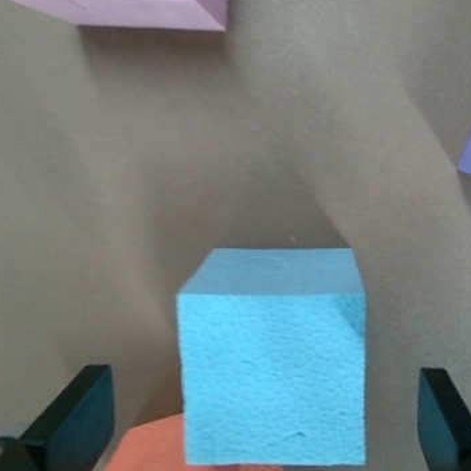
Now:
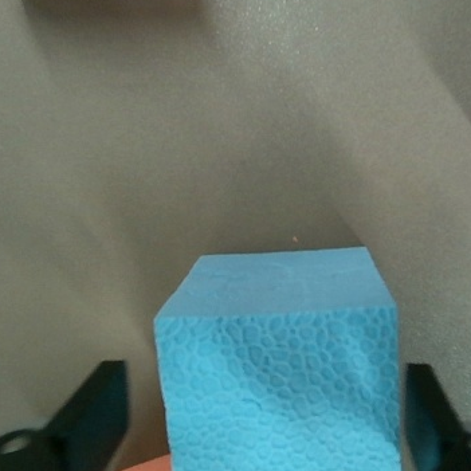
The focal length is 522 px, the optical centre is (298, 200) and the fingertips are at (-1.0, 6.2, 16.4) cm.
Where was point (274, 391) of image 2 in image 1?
[268, 356]
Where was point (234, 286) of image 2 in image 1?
[240, 274]
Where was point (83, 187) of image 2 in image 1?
[120, 186]
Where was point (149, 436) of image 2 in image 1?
[164, 395]
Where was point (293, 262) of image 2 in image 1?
[289, 257]
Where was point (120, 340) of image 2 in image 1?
[145, 312]
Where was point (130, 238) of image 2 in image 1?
[157, 230]
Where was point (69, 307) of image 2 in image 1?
[104, 284]
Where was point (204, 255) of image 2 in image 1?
[217, 248]
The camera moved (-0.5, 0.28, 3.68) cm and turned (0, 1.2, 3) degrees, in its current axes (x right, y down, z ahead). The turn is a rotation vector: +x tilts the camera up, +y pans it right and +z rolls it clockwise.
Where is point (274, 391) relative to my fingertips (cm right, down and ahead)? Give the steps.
In image 1: (268, 356)
Lens distortion: small
Without the rotation = (268, 356) rotated by (0, -1.2, -3) degrees = (265, 358)
Disparity in y = 358 − 391 = -33 px
Pixels from centre = 358 − 200 = 158 px
Depth = (focal length × move down − pixels from centre × move ahead) ÷ disparity = (522 × 0.28 − 158 × 3.68) ÷ (-33) = (146.16 − 581.44) ÷ (-33) = -435.28 ÷ (-33) = 13.2 cm
Right of the camera = (x − centre x) × depth ÷ focal length = (274 − 298) × 13.2 ÷ 522 = -0.6 cm
Down from the camera = (y − centre y) × depth ÷ focal length = (391 − 200) × 13.2 ÷ 522 = 4.8 cm
Offset = (right, down, depth) − fingertips = (-0.6, 4.8, 13.2) − (-1.0, 6.2, 16.4) = (0.4, -1.4, -3.2) cm
Is that point where the fingertips would close? maybe
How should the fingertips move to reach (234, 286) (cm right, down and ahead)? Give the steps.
In image 1: (240, 274)
Lens distortion: small, but the parallax is too slight for a reliable depth
Depth by eye ≈ 14.9 cm
Right of the camera = (x − centre x) × depth ÷ focal length = (234 − 298) × 14.9 ÷ 522 = -1.8 cm
Down from the camera = (y − centre y) × depth ÷ focal length = (286 − 200) × 14.9 ÷ 522 = 2.5 cm
Offset = (right, down, depth) − fingertips = (-1.8, 2.5, 14.9) − (-1.0, 6.2, 16.4) = (-0.8, -3.7, -1.5) cm
Is that point where the fingertips would close? no
